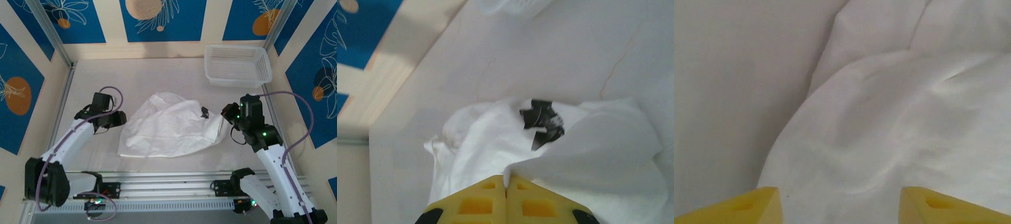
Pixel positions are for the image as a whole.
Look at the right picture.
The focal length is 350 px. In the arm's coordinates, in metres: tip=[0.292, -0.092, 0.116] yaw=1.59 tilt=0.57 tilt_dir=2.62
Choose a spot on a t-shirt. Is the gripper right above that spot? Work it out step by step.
T-shirt: at (976, 111)
Spot straight below the gripper: (783, 146)
Offset right in the picture ~ 0.104 m
Offset up in the picture ~ 0.017 m
Picture right, in the arm's axes = (cos(yaw), sin(yaw)) = (cos(1.59), sin(1.59)) = (-0.019, 1.000)
Picture up, in the arm's axes = (-sin(yaw), cos(yaw)) = (-1.000, -0.019)
Move = offset right * picture right + offset up * picture up = 0.104 * (-0.019, 1.000) + 0.017 * (-1.000, -0.019) = (-0.019, 0.104) m
New position = tip + move = (0.292, -0.092) + (-0.019, 0.104) = (0.273, 0.012) m
Distance to move = sqrt((-0.019)**2 + 0.104**2) = 0.106 m
Lined up (within 0.02 m)? 0.106 >= 0.02, so no
